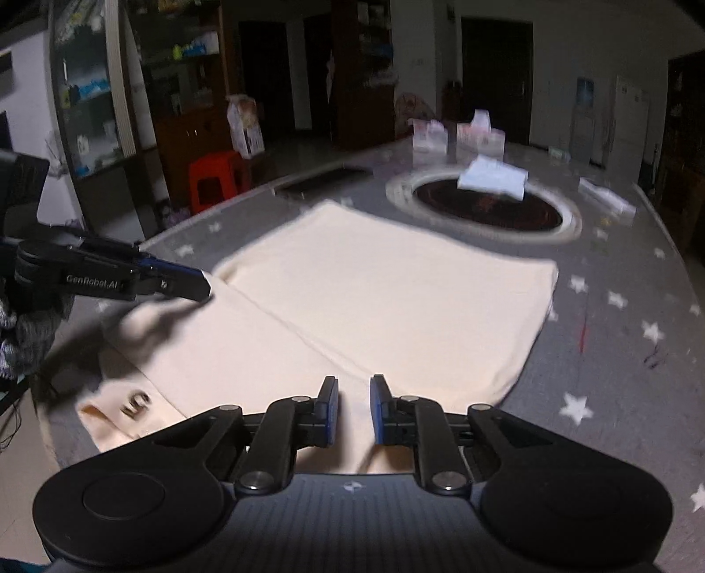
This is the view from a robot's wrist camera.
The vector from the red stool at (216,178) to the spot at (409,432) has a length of 79.2 inches.
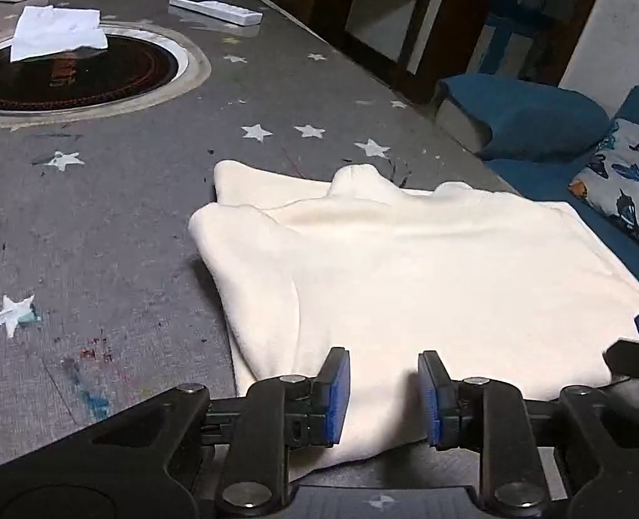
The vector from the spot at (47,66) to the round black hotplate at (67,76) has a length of 1.6 inches.
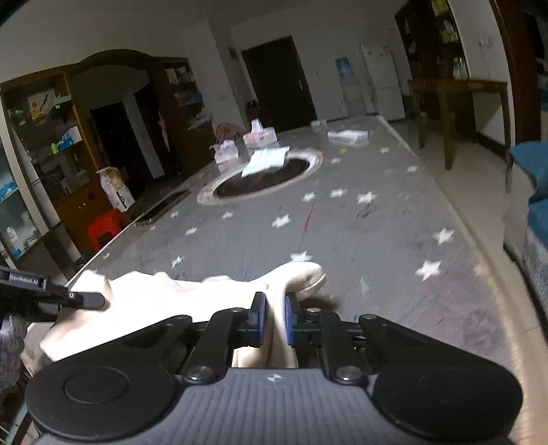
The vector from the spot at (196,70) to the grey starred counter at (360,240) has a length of 182.3 inches.
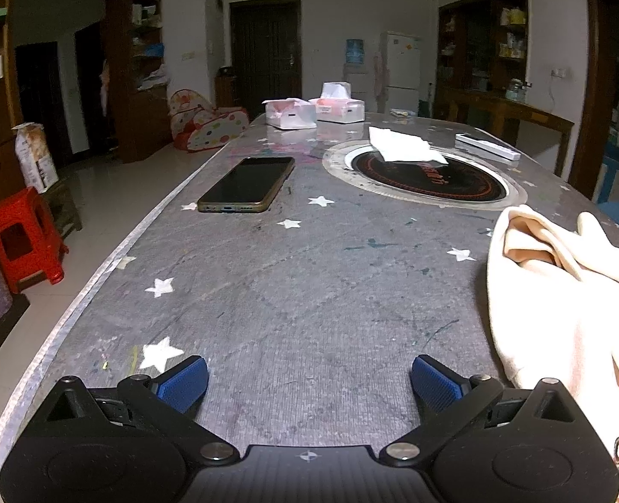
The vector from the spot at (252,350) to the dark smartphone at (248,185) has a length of 9.0 inches.
